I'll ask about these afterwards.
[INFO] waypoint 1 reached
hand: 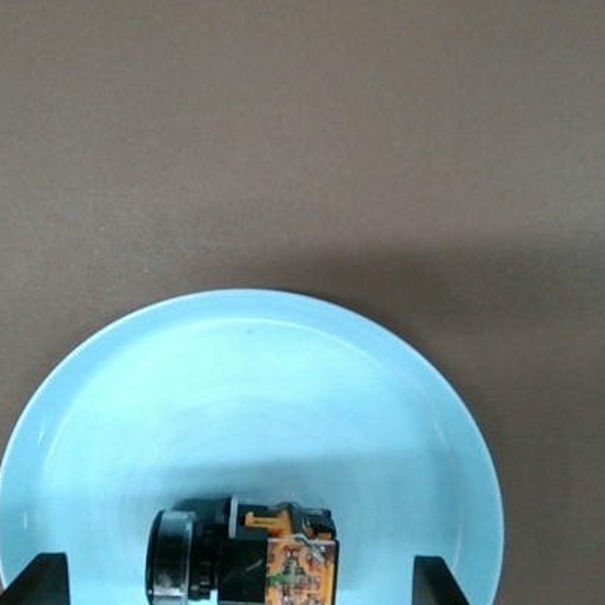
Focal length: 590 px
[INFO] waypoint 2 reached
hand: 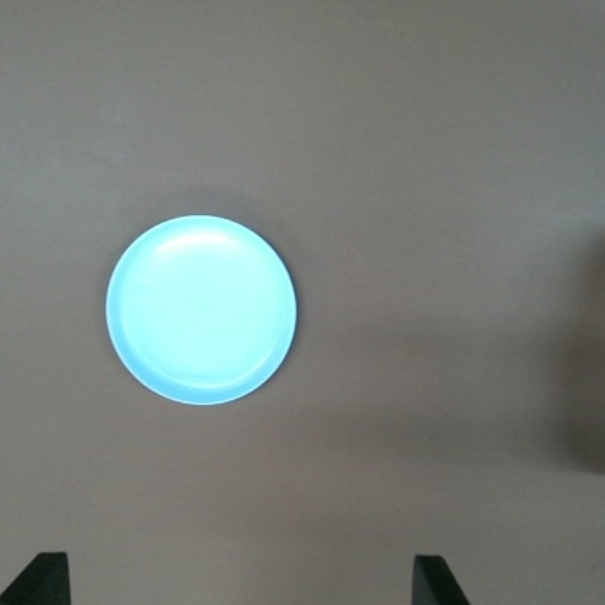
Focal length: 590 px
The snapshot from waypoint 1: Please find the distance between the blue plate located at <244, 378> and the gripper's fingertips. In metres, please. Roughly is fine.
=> 0.08
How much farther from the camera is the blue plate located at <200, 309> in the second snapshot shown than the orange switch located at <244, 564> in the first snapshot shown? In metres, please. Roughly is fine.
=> 0.38
